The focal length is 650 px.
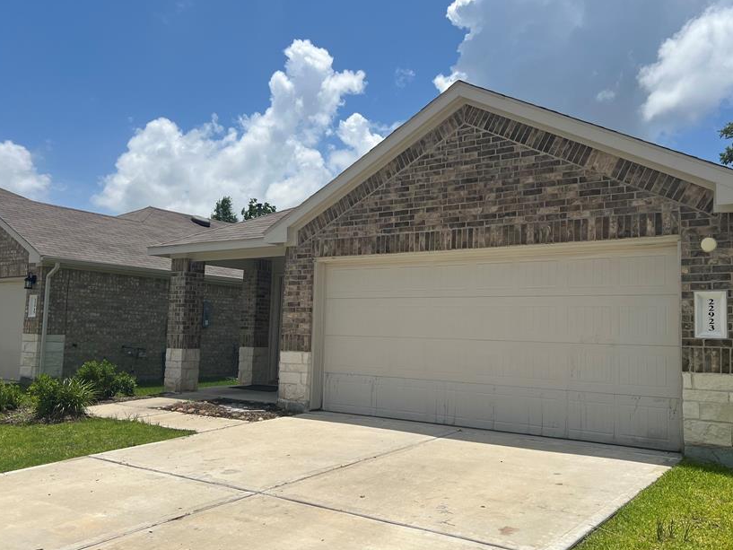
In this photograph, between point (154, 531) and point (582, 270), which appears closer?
point (154, 531)

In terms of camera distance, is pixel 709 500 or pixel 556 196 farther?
pixel 556 196

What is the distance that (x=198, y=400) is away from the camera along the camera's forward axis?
13.4m

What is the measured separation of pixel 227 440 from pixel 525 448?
166 inches

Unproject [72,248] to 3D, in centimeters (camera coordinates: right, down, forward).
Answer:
(-772, -68, 1711)

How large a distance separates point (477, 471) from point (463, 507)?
141 cm

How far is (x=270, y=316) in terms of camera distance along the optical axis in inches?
679

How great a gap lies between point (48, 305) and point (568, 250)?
1280 cm

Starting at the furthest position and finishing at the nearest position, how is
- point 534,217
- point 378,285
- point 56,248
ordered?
point 56,248 → point 378,285 → point 534,217

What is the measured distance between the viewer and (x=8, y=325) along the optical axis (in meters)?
17.7

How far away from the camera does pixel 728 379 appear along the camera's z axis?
304 inches

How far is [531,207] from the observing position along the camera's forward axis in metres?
9.54

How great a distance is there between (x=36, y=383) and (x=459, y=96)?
9047 mm

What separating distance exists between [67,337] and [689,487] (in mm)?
14787

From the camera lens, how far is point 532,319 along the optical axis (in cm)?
965

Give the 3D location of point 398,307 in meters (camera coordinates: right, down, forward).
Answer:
(0.56, 0.55, 11.13)

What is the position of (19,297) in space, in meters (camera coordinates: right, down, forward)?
(-9.29, 0.60, 17.47)

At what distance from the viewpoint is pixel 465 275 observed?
10447 millimetres

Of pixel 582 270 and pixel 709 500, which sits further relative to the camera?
pixel 582 270

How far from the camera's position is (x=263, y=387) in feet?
54.1

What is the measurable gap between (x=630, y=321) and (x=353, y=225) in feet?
16.4

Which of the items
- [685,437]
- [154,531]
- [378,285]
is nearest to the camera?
[154,531]

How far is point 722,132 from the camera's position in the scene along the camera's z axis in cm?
3116
